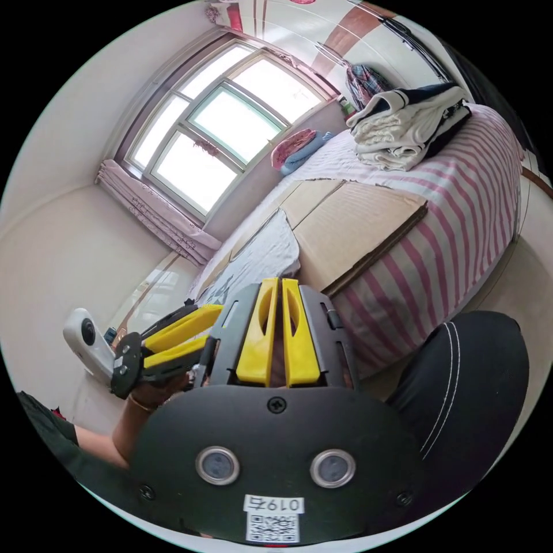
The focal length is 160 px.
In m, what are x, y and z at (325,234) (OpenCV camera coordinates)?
(0.118, -0.108, 0.361)

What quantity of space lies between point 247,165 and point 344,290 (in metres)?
2.762

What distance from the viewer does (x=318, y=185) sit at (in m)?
0.615

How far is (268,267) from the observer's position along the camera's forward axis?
1.549 feet

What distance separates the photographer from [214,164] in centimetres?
231.0

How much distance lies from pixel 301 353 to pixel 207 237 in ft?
9.346

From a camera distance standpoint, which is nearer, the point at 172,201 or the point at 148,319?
the point at 148,319

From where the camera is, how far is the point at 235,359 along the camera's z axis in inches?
2.53

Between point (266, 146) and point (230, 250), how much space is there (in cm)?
198.0

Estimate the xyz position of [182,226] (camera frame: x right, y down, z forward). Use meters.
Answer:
(-1.560, -0.902, 2.391)

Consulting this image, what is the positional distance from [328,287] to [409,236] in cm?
16.5

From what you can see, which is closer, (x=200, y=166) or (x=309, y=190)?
(x=309, y=190)

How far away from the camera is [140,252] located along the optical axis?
2041 millimetres

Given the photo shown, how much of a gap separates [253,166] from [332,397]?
280.6 cm

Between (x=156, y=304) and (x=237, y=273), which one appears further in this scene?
(x=156, y=304)

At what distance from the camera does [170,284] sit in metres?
2.079

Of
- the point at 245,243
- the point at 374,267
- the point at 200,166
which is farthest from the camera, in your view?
the point at 200,166

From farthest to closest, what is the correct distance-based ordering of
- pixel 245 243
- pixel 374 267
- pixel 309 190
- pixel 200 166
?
pixel 200 166
pixel 245 243
pixel 309 190
pixel 374 267

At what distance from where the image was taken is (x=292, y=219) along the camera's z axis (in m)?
0.595

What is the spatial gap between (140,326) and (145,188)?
7.552ft

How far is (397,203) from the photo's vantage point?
0.230 meters

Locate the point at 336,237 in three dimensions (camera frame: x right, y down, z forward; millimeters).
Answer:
(129, -90, 321)

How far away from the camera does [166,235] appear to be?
7.997 feet
